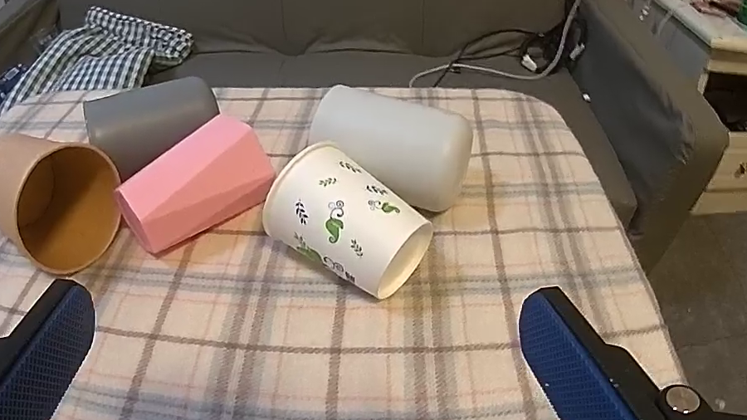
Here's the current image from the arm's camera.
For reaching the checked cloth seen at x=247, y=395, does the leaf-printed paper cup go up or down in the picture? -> down
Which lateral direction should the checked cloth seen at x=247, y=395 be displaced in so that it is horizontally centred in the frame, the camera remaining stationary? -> right
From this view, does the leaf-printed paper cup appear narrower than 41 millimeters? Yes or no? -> No.
